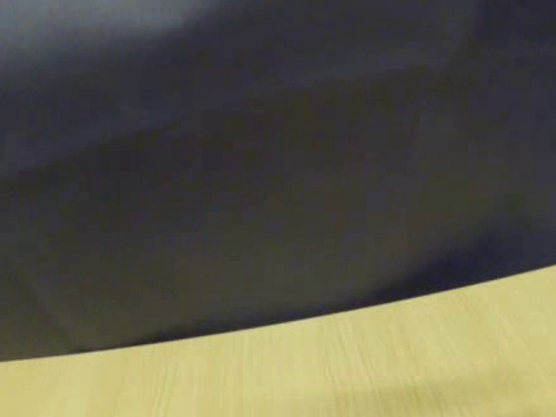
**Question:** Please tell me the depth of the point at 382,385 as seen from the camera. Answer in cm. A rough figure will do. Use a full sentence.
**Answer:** Along the camera's viewing axis, the point at 382,385 is 23 cm out.

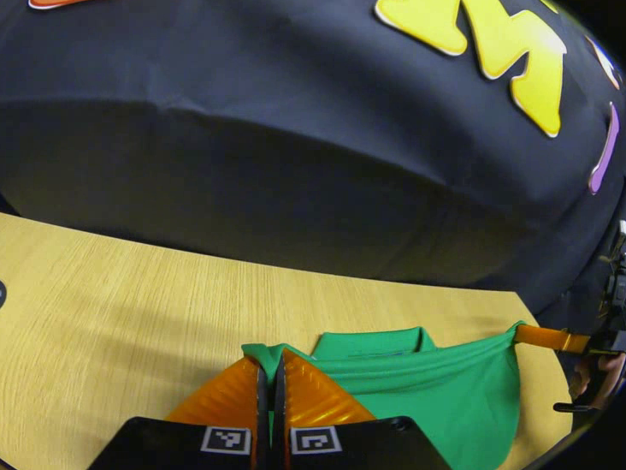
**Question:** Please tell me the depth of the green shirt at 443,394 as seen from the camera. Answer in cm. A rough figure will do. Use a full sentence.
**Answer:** Along the camera's viewing axis, the green shirt at 443,394 is 23 cm out.

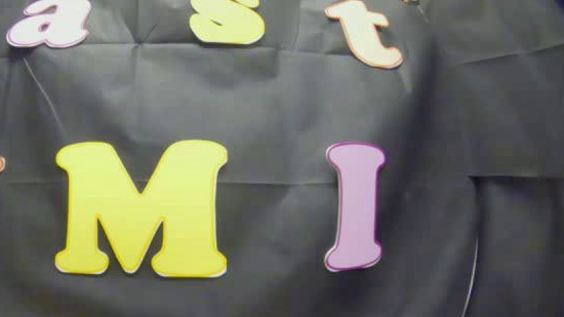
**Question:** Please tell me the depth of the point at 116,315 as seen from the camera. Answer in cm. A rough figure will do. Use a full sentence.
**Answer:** Along the camera's viewing axis, the point at 116,315 is 51 cm out.

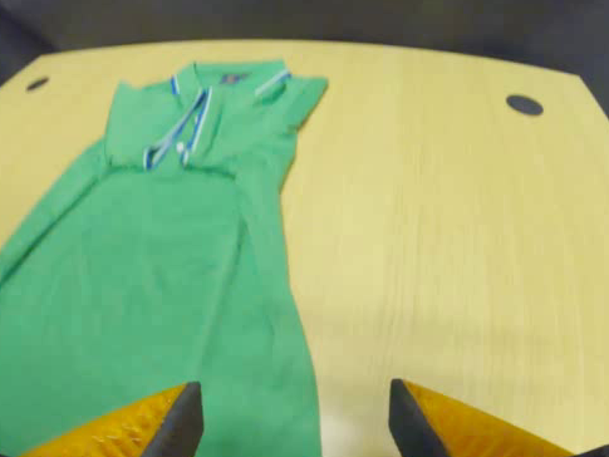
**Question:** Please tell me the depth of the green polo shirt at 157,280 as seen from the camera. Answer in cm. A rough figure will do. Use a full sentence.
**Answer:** Along the camera's viewing axis, the green polo shirt at 157,280 is 31 cm out.

